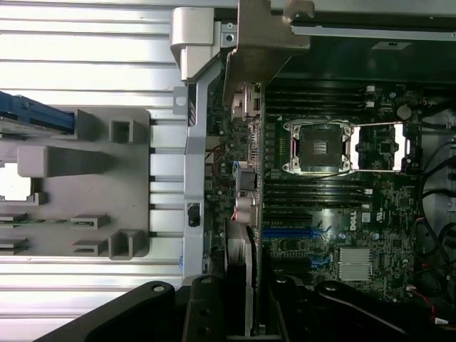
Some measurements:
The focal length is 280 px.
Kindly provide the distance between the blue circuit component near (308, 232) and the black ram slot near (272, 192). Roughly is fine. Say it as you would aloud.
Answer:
Seven centimetres
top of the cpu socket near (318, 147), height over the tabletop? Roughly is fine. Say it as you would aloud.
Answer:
Six centimetres
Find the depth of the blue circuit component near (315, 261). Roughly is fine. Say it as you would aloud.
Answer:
Thirty-eight centimetres
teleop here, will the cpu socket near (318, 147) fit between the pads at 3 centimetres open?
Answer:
Nope
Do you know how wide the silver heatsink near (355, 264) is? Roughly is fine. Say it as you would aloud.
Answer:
Five centimetres
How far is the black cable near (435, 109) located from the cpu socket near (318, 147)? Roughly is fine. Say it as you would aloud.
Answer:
Eighteen centimetres
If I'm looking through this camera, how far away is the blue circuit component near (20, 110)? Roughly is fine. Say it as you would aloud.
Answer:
Twenty-six centimetres
